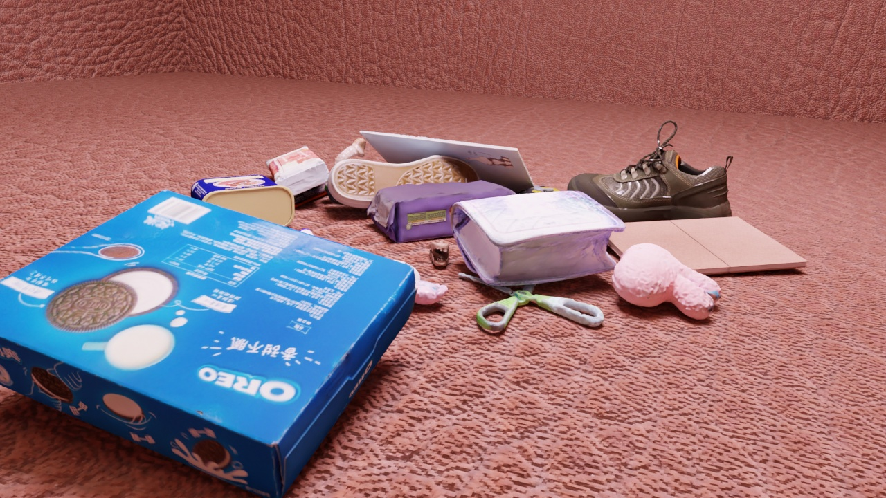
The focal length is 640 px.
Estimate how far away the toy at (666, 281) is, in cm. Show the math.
Edge pixels: (617, 262), (710, 313)
Physical span across the line of sight ≈ 10.7 cm
Span in pixels = √((710 − 617)² + (313 − 262)²) = 106 px
Depth = focal length × physical span / span in pixels = 640 × 10.7 / 106 = 64.6 cm
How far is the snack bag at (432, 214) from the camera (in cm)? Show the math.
Edge pixels: (367, 212), (515, 193)
Physical span across the line of sight ≈ 20.0 cm
Span in pixels = √((515 − 367)² + (212 − 193)²) = 149 px
Depth = focal length × physical span / span in pixels = 640 × 20.0 / 149 = 85.9 cm
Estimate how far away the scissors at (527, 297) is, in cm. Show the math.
Edge pixels: (458, 273), (603, 319)
Physical span across the line of sight ≈ 15.2 cm
Span in pixels = √((603 − 458)² + (319 − 273)²) = 152 px
Depth = focal length × physical span / span in pixels = 640 × 15.2 / 152 = 64.0 cm
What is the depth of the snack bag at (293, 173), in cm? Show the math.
Edge pixels: (274, 181), (324, 161)
Physical span across the line of sight ≈ 8.4 cm
Span in pixels = √((324 − 274)² + (181 − 161)²) = 54 px
Depth = focal length × physical span / span in pixels = 640 × 8.4 / 54 = 99.6 cm
